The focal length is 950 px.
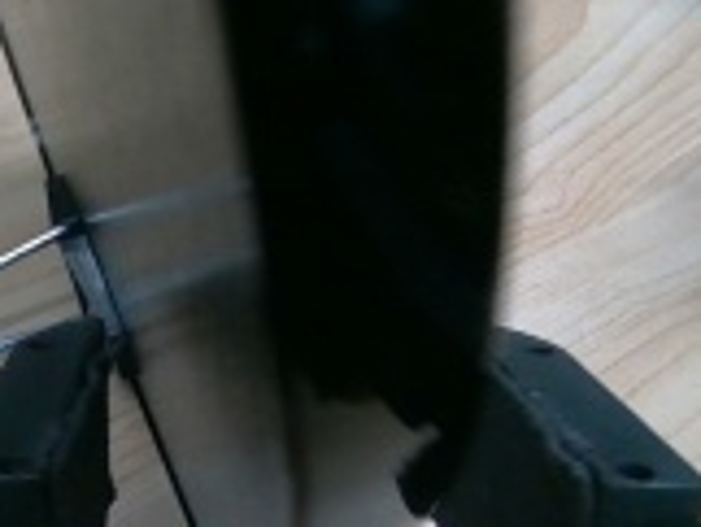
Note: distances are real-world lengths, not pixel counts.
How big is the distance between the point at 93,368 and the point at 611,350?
14.3 cm

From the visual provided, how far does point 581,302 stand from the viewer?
22.0cm

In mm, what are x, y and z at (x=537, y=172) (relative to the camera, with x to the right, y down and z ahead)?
(46, -23, 254)

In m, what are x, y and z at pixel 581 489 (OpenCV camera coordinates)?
(0.018, 0.018, 0.076)

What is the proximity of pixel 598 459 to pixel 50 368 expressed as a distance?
0.050m

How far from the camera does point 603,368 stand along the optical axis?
206 mm

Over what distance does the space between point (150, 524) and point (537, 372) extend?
0.305 feet

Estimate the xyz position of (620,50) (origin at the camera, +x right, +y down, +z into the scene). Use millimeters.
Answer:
(79, -63, 306)

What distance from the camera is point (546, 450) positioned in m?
0.081

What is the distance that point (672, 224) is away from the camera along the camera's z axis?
0.810 feet

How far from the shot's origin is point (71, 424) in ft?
0.262

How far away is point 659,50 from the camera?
31.0 centimetres

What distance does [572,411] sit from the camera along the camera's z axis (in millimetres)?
85

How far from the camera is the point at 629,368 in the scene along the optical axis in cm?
20.8

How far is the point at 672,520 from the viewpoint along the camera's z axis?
7.5 cm
